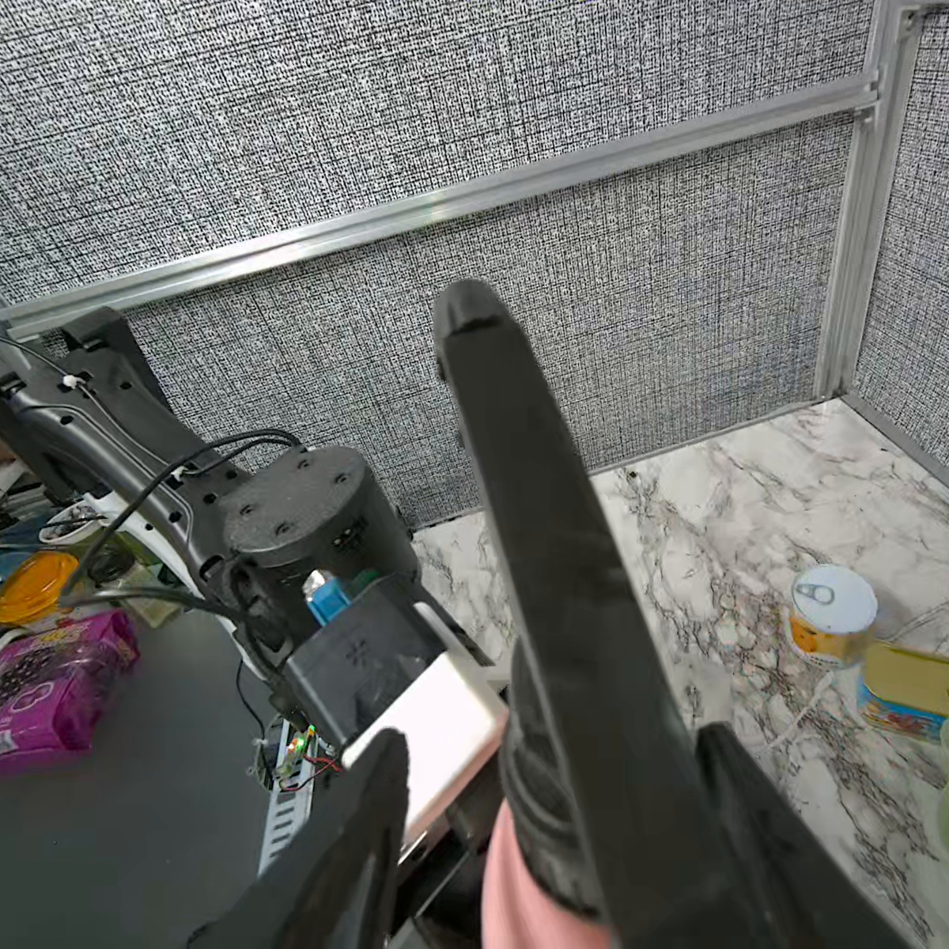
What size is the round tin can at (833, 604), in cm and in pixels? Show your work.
Actual span ~ 8.9 cm
Edge pixels: (822, 659), (841, 565)
Span in pixels = sqrt((841 - 822)**2 + (659 - 565)**2) = 96 px
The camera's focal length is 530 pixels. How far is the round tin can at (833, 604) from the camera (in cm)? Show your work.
Depth = focal length * actual span / span in pixels = 530 * 8.9 / 96 = 49.1 cm
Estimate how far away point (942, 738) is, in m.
0.42
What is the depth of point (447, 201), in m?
0.60
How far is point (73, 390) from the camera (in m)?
0.31
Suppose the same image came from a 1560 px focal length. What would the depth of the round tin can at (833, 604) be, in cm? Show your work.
Depth = focal length * actual span / span in pixels = 1560 * 8.9 / 96 = 144.6 cm
